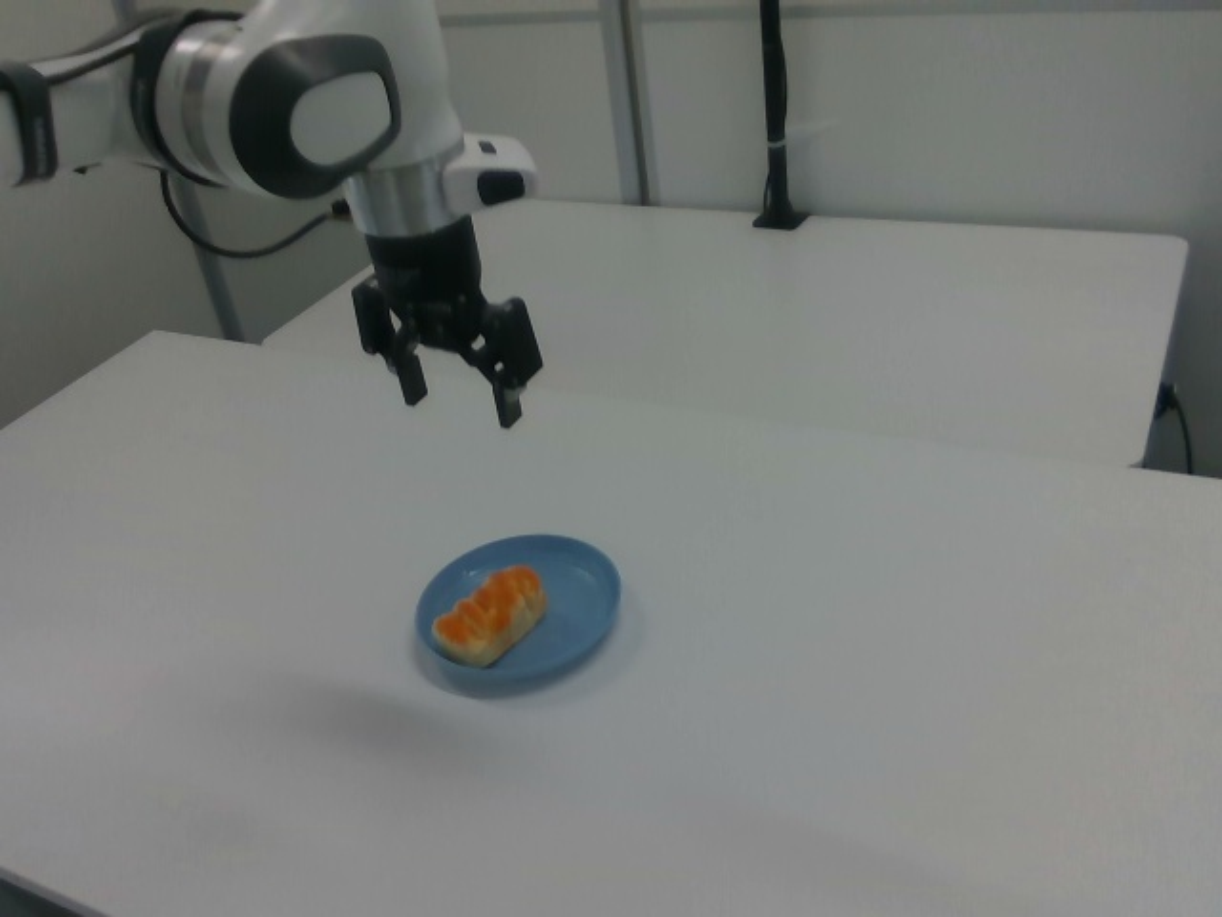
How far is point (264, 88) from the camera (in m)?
0.648
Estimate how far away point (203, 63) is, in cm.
66.9
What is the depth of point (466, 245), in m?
0.813
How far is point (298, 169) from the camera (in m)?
0.671
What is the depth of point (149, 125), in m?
0.702
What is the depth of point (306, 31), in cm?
66.9
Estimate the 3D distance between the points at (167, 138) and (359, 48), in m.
0.129
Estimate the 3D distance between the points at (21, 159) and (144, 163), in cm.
8.5
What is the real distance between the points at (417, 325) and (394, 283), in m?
0.050
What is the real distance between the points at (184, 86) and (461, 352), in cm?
26.2
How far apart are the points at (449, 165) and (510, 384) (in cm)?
16.9
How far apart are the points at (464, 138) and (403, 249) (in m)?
0.092
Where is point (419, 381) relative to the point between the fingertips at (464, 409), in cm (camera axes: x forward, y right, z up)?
1.4, -3.8, 2.3
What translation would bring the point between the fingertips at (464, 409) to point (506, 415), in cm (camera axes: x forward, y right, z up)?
-3.6, 3.6, -0.6
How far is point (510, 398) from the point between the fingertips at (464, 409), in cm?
6.1
